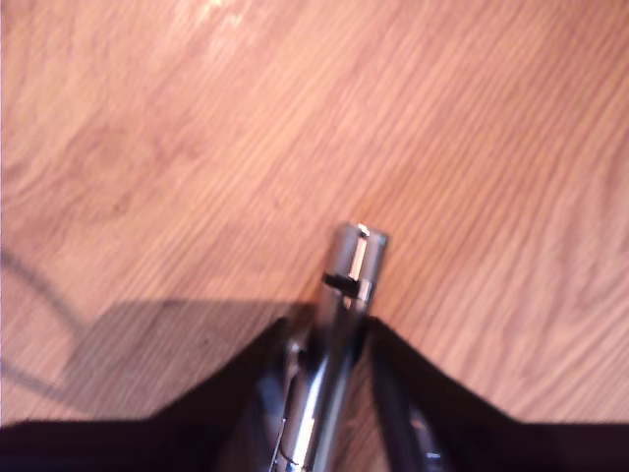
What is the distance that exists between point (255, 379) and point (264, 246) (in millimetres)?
48

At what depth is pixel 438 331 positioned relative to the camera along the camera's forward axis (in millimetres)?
148

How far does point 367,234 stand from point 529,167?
0.199 feet

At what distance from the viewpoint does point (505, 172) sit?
144 millimetres

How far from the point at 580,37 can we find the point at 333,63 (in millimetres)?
81

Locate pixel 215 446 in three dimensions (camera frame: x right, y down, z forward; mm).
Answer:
(-16, 33, 70)

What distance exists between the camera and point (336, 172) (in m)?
0.134

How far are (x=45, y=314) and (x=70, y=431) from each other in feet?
0.267

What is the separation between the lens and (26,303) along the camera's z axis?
0.402ft

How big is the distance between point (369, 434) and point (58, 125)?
0.131m

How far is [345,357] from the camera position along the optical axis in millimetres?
128

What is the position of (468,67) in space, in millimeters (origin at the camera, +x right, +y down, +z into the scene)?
(45, -51, 137)

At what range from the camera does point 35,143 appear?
0.385 feet

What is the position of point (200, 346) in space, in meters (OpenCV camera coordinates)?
(-0.036, 0.033, 0.133)

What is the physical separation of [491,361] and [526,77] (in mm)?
94

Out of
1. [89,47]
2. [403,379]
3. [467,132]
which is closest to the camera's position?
[403,379]

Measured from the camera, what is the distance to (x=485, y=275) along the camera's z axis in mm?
148

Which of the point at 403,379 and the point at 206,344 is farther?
the point at 206,344

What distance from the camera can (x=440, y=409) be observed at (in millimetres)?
82

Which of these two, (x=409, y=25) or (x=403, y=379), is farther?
(x=409, y=25)

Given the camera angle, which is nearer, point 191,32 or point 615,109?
point 191,32

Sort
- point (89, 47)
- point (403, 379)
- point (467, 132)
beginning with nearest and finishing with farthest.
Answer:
1. point (403, 379)
2. point (89, 47)
3. point (467, 132)

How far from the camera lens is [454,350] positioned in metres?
0.150
